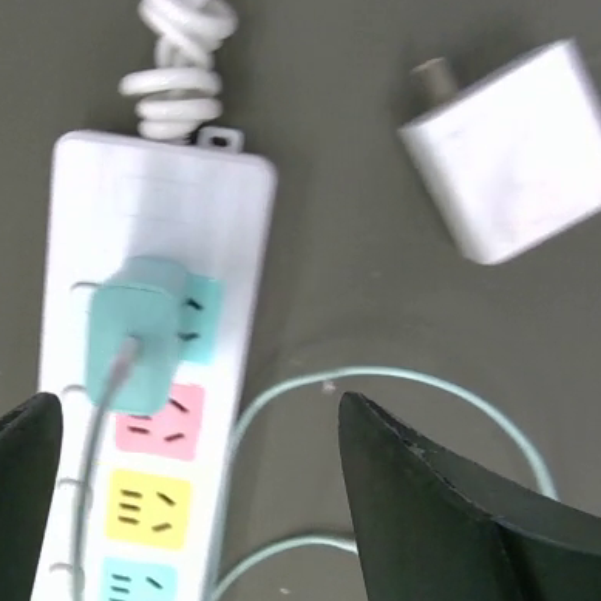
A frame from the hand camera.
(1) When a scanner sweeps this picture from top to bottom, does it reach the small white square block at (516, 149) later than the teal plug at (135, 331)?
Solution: No
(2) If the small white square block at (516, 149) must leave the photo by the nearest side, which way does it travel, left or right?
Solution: Right
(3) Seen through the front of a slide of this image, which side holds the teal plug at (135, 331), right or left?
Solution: Left
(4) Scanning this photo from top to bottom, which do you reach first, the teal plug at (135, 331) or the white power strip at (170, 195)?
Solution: The white power strip
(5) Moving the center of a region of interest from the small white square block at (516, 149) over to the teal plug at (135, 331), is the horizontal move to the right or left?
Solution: Left
